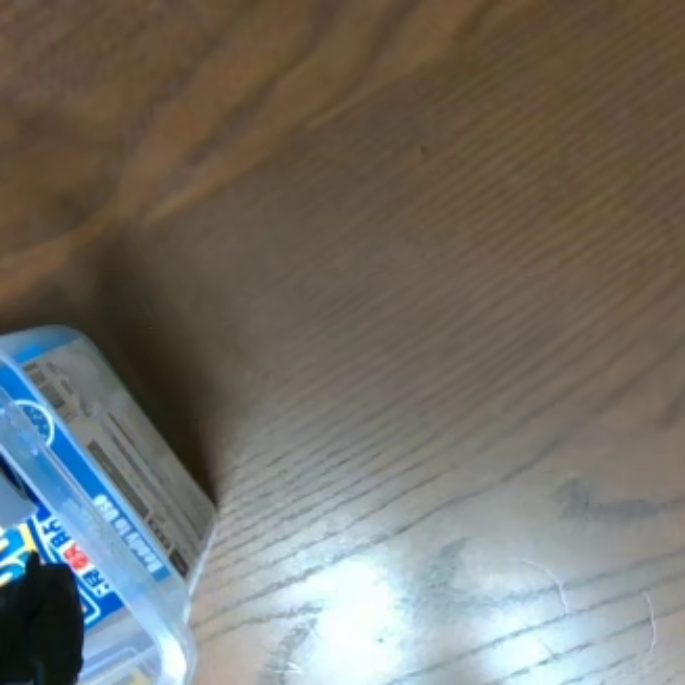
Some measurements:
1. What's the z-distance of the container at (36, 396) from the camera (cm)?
Around 20.4 cm
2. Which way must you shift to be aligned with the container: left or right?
Left
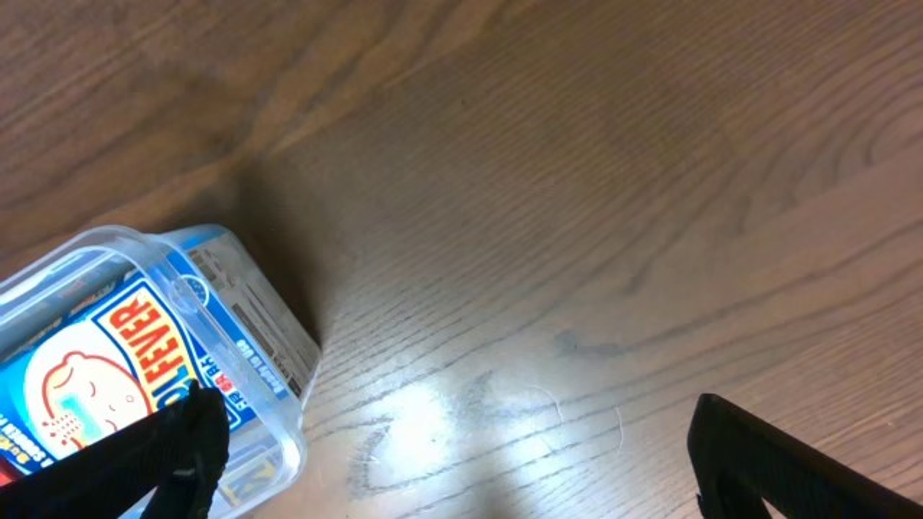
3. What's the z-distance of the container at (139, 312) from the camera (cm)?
Around 22.7 cm
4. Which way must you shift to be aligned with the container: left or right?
Left
